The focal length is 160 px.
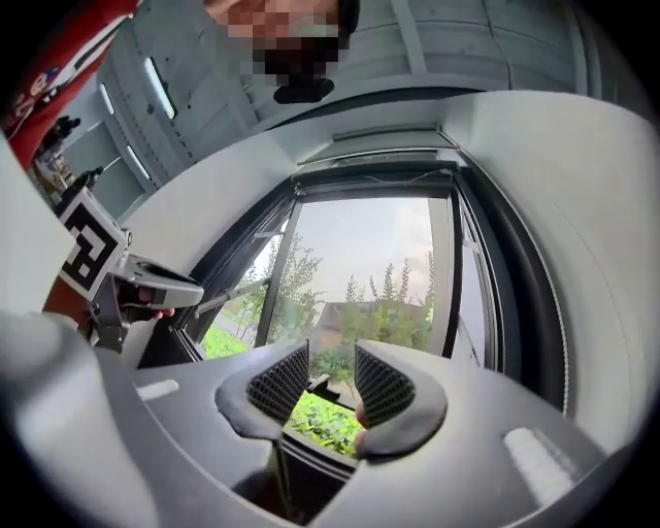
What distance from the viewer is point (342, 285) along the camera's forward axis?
1.819ft

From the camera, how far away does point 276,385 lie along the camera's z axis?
0.07 meters

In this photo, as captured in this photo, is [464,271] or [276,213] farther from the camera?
[276,213]

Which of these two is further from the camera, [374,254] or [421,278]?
[374,254]

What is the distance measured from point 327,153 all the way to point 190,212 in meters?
0.69

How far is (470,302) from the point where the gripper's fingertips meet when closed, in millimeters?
415

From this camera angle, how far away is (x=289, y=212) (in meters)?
0.70

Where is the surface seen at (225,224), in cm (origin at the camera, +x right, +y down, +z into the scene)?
(-35.0, -13.4, 46.4)

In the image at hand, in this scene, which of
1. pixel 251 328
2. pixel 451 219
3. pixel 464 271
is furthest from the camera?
pixel 251 328

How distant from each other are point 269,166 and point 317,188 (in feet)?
0.74

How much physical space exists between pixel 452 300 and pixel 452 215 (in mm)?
272

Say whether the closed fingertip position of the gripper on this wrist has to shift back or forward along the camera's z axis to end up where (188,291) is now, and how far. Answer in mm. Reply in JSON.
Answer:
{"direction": "forward", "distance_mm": 43}

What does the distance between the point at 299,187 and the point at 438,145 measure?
0.61 m

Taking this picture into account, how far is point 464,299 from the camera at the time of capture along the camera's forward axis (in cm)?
33.7

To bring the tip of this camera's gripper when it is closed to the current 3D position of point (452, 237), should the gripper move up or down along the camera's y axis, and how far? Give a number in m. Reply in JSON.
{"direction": "up", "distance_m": 0.134}

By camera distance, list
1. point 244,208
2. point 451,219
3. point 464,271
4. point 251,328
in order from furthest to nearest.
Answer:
point 251,328, point 244,208, point 451,219, point 464,271

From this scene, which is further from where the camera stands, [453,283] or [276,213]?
[276,213]

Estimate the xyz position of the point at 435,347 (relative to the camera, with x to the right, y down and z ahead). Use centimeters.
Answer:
(30.0, 23.4, 36.0)

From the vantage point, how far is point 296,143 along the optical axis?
682 millimetres

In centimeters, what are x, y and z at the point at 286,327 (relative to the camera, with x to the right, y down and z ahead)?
(-17.6, 26.1, 60.5)

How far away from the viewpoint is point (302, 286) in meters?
0.62

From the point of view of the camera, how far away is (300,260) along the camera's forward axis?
651 millimetres

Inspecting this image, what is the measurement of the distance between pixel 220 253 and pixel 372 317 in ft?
1.76

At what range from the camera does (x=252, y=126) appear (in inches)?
47.82

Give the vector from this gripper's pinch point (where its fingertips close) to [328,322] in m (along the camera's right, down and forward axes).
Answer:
(0.005, 0.157, 0.435)

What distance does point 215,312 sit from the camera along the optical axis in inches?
17.95

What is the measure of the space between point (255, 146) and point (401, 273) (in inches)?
28.05
